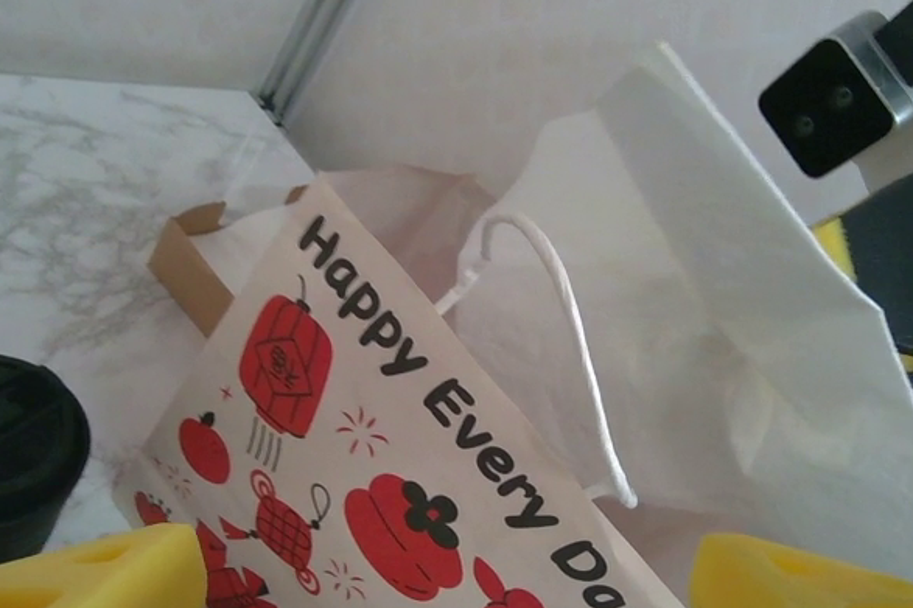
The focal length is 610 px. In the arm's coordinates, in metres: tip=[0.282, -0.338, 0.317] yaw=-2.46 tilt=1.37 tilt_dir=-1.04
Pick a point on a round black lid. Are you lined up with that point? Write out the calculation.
Round black lid: pixel (0, 448)
Spot straight below the gripper: below the image
Error right in the image ≈ -0.088 m
Error up in the image ≈ 0.110 m
Image right, in the arm's axes = (cos(yaw), sin(yaw)) = (cos(-2.46), sin(-2.46)) = (-0.777, -0.630)
Image up, in the arm's axes = (-sin(yaw), cos(yaw)) = (0.630, -0.777)
Move = error right × image right + error up × image up = -0.088 × (-0.777, -0.630) + 0.110 × (0.630, -0.777) = (0.138, -0.030) m
Target = tip + move = (0.282, -0.338) + (0.138, -0.030) = (0.420, -0.368) m
Length of the move = √(0.138² + (-0.030)²) = 0.141 m
Lined up (within 0.02 m)? 0.141 ≥ 0.02, so no
